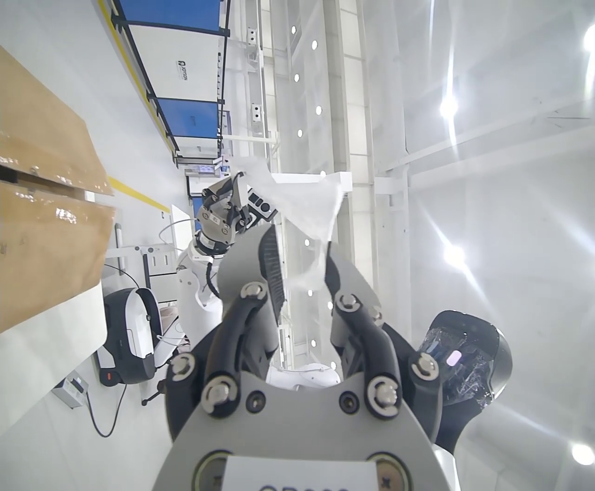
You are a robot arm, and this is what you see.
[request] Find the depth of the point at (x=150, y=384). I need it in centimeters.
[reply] Maybe 233 cm.
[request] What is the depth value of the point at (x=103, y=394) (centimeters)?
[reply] It's roughly 147 cm from the lens.
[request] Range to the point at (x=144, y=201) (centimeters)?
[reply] About 284 cm.
